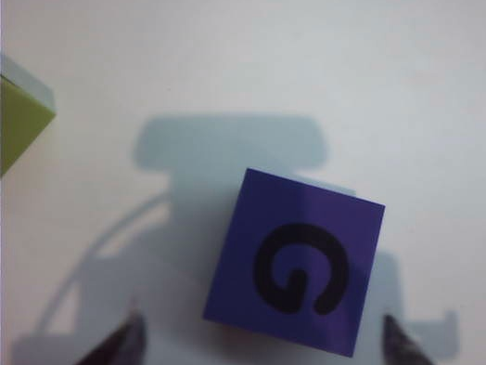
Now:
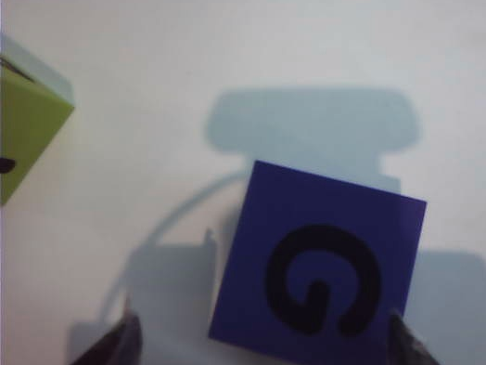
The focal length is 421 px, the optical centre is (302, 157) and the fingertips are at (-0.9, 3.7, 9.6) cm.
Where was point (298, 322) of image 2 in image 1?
[280, 304]
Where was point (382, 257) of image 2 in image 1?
[350, 251]
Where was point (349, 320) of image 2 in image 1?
[322, 302]
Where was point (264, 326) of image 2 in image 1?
[252, 308]
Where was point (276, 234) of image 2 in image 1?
[264, 230]
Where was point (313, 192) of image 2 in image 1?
[295, 196]
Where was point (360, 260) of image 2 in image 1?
[332, 253]
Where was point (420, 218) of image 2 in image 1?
[379, 219]
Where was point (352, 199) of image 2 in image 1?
[328, 202]
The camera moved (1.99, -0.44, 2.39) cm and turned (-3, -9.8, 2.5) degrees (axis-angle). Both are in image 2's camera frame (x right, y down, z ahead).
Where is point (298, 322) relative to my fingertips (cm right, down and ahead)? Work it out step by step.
In image 1: (280, 304)
Lens distortion: small
Without the rotation = (280, 304) rotated by (3, 9.8, -2.5) degrees = (358, 280)
Shift in x = 358 - 298 = 60 px
Pixels from centre = 358 - 302 = 56 px
Depth = (focal length · move right - pixels from centre · move ahead) / shift = (421 · 1.99 - 56 · 2.39) / 60 = (837.79 - 133.84) / 60 = 703.95 / 60 = 11.7 cm
Right of the camera = (x - centre x) · depth / focal length = (298 - 302) · 11.7 / 421 = -0.1 cm
Down from the camera = (y - centre y) · depth / focal length = (322 - 157) · 11.7 / 421 = 4.6 cm
Offset = (right, down, depth) - fingertips = (-0.1, 4.6, 11.7) - (-0.9, 3.7, 9.6) = (0.8, 0.9, 2.1) cm
Between the fingers? no
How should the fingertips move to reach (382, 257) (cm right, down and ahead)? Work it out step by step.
In image 1: (350, 251)
Lens distortion: small
Without the rotation = (350, 251) rotated by (3, 9.8, -2.5) degrees = (428, 227)
Shift in x = 428 - 382 = 46 px
Pixels from centre = 428 - 302 = 126 px
Depth = (focal length · move right - pixels from centre · move ahead) / shift = (421 · 1.99 - 126 · 2.39) / 46 = (837.79 - 301.14) / 46 = 536.65 / 46 = 11.7 cm
Right of the camera = (x - centre x) · depth / focal length = (382 - 302) · 11.7 / 421 = 2.2 cm
Down from the camera = (y - centre y) · depth / focal length = (257 - 157) · 11.7 / 421 = 2.8 cm
Offset = (right, down, depth) - fingertips = (2.2, 2.8, 11.7) - (-0.9, 3.7, 9.6) = (3.1, -0.9, 2.1) cm
Between the fingers? no
